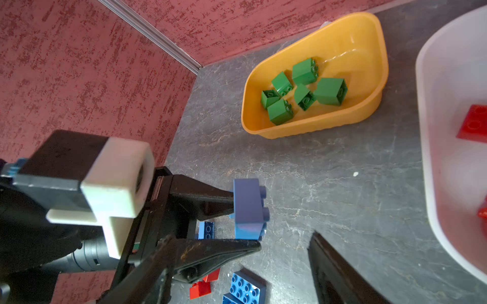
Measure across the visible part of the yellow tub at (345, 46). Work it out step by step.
Real size ≈ 25.0 cm
Edges: (244, 89), (387, 61)
Size in pixels = sqrt((387 - 244)^2 + (89 - 61)^2) = 146 px
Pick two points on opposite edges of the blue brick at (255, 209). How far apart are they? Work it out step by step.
Real size ≈ 2.6 cm
Edges: (233, 209), (268, 209)
Size in pixels = 268 - 233 = 35 px
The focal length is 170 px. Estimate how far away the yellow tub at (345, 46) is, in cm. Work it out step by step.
Depth = focal length * real size / size in pixels = 170 * 25.0 / 146 = 29.1 cm
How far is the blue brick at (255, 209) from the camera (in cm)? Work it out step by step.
Depth = focal length * real size / size in pixels = 170 * 2.6 / 35 = 12.6 cm
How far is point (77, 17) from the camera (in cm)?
52.4
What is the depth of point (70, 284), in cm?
55.4
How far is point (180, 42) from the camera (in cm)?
68.3
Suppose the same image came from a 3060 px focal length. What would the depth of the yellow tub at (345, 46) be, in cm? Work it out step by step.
Depth = focal length * real size / size in pixels = 3060 * 25.0 / 146 = 524.0 cm
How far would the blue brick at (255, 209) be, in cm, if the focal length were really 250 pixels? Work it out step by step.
Depth = focal length * real size / size in pixels = 250 * 2.6 / 35 = 18.6 cm
